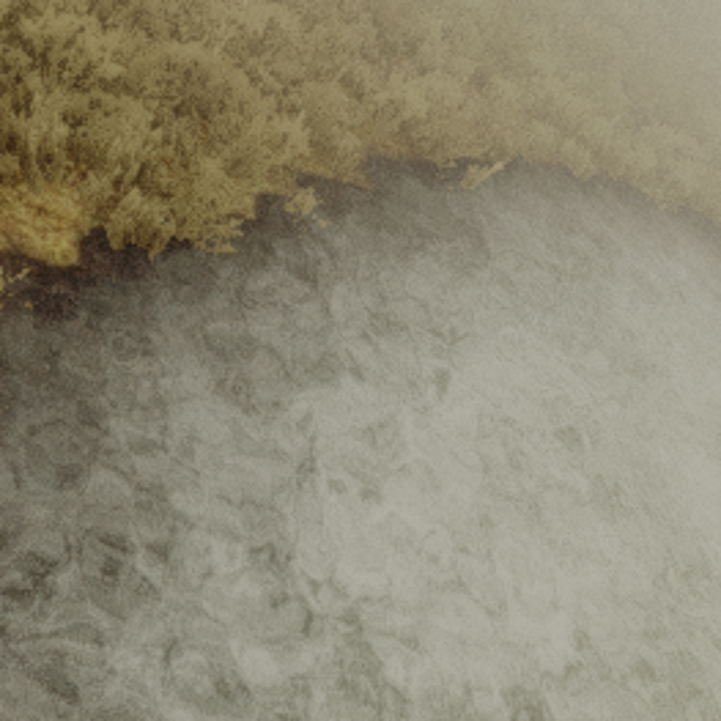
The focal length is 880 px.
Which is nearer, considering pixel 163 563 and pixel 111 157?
pixel 163 563

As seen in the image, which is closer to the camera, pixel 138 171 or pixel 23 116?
pixel 23 116

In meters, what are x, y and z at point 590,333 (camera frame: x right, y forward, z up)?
(2.46, 9.27, 0.25)

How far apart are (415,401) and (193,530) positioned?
2458mm

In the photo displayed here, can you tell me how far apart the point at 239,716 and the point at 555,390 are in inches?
186

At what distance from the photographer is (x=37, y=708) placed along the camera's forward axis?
3973mm

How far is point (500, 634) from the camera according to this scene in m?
5.78

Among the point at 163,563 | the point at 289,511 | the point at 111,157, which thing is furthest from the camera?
the point at 111,157

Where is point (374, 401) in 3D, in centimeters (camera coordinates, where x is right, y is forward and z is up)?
(12, 671, -34)

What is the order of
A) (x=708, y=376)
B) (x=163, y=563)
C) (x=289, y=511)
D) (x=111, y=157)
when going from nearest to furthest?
1. (x=163, y=563)
2. (x=289, y=511)
3. (x=111, y=157)
4. (x=708, y=376)

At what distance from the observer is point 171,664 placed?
14.7ft

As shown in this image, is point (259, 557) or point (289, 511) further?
point (289, 511)

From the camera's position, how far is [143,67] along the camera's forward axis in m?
6.90

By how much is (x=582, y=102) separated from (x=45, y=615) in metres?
10.3

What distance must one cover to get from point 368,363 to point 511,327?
2.09m

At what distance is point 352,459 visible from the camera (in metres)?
6.17

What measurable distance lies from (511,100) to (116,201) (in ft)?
20.4

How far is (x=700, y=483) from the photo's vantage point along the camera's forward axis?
8441 mm

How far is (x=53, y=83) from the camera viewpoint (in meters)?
6.85

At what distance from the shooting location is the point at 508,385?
7824mm

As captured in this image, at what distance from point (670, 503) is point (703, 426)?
1.65 meters

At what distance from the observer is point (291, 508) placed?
18.3 feet

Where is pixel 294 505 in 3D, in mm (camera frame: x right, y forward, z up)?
(-412, 5601, -955)
